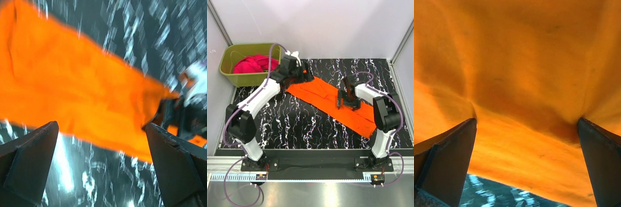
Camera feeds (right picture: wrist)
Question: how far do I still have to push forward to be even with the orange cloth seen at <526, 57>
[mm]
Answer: 15 millimetres

